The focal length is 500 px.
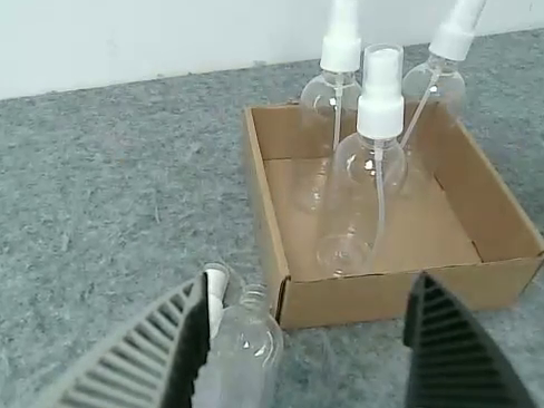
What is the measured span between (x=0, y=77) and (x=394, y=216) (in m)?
0.352

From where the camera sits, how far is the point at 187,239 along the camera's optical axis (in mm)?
342

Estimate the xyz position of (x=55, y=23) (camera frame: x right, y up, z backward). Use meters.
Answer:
(-0.182, 0.151, -0.421)

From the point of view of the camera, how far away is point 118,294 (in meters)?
0.308

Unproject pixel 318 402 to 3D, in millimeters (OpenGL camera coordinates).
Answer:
(25, -106, -268)

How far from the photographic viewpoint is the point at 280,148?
0.398m

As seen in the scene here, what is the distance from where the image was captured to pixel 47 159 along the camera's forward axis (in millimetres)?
393

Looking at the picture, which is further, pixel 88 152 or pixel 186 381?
pixel 88 152

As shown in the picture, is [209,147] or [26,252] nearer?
[26,252]

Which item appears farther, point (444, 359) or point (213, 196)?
point (213, 196)

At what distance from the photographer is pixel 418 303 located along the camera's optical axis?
0.385 ft

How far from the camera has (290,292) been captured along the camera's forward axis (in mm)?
266

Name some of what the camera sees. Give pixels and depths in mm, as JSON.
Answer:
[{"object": "plain white wall", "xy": [79, 2], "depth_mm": 417}]

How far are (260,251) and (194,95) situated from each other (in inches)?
7.94

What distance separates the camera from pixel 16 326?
289 millimetres

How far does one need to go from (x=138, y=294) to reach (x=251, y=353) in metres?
0.080

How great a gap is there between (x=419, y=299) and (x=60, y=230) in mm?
287

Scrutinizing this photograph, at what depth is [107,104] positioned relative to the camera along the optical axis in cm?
44.9
